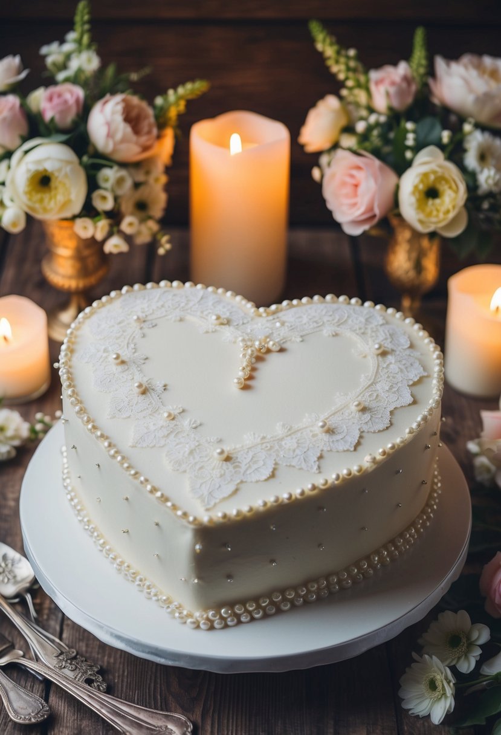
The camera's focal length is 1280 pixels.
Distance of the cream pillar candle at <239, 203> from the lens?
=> 108.4 cm
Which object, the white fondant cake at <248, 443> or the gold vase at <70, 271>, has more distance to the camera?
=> The gold vase
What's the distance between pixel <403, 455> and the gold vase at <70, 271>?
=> 39.8 cm
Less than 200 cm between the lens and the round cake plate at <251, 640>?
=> Yep
